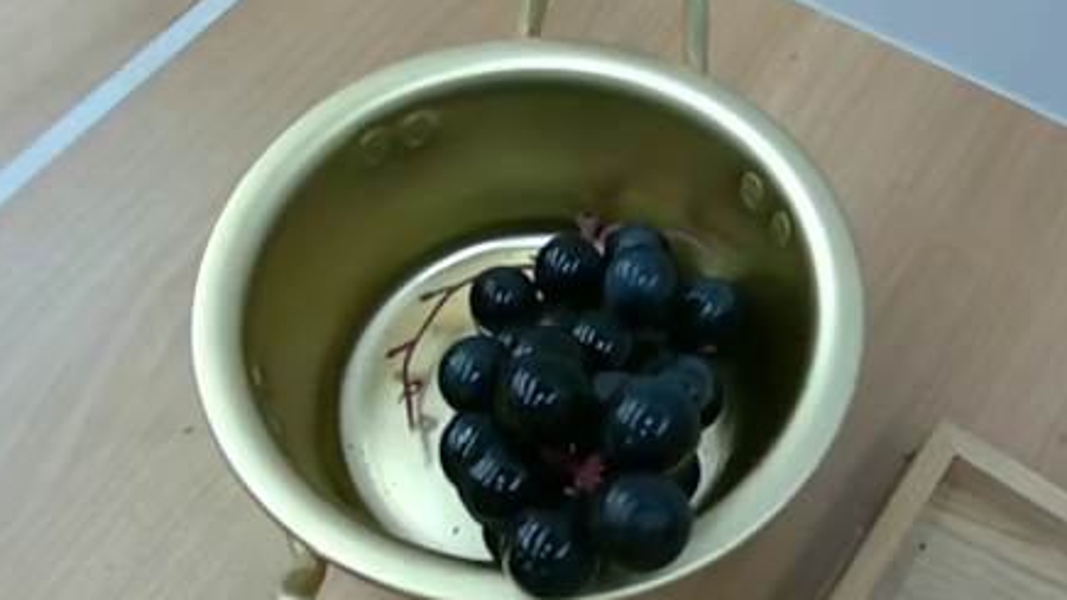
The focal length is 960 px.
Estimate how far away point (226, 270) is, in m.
0.242
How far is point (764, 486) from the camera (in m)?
0.213
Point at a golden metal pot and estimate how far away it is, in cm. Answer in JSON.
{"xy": [431, 172], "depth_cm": 29.2}
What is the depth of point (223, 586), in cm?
28.0
